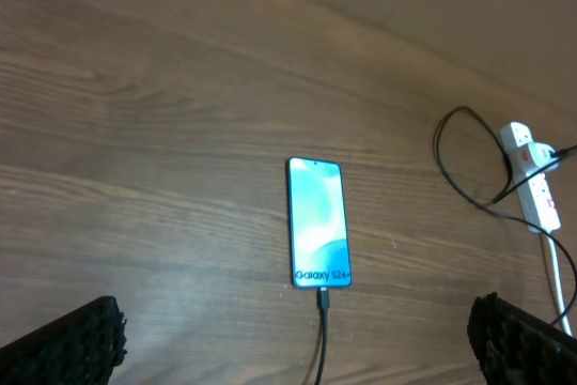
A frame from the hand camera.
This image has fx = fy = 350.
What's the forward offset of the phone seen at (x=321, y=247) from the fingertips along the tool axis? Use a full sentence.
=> Ignoring sideways offset, the phone seen at (x=321, y=247) is ahead of the fingertips along the gripper's axis by 0.268m.
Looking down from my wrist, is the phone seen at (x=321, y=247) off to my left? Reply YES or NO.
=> NO
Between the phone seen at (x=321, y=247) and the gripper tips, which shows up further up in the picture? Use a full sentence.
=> In the picture, the phone seen at (x=321, y=247) appears further up.
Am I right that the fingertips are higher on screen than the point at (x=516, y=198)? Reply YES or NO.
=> NO.
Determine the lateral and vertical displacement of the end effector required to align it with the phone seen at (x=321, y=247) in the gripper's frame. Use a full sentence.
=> To center the phone seen at (x=321, y=247) on the tool axis, the gripper moves 0.038m to the right and 0.165m down.
